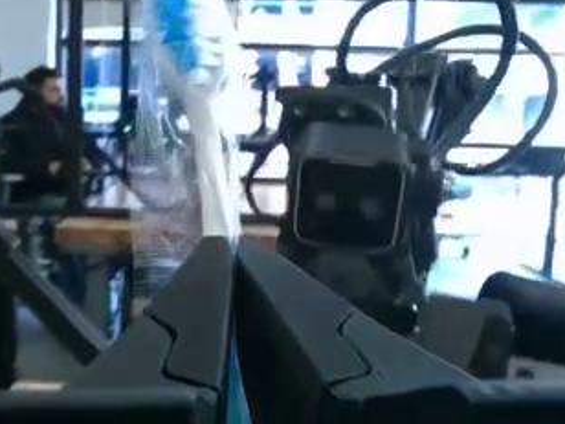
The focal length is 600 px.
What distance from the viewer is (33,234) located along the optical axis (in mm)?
1488

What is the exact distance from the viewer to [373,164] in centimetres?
24.6

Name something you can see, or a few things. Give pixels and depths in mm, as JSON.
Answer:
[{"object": "wrapped toothbrush", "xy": [186, 15], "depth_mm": 120}]

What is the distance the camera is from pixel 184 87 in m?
0.118

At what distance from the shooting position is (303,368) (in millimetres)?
70

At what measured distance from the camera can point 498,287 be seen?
0.890 feet

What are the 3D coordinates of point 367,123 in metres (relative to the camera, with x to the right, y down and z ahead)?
(0.036, -0.039, 0.265)

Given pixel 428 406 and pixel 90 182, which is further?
pixel 90 182

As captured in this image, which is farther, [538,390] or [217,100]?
[217,100]

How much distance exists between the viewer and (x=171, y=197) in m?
0.119

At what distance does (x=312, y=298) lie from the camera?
0.267 ft

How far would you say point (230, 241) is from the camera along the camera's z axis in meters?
0.103

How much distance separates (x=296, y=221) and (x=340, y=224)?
18mm

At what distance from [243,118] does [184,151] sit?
0.55 inches

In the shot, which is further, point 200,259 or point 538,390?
point 200,259

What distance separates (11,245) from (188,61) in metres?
0.360

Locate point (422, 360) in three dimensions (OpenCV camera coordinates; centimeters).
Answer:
(1.4, 1.6, 6.8)

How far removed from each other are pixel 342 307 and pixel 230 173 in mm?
48
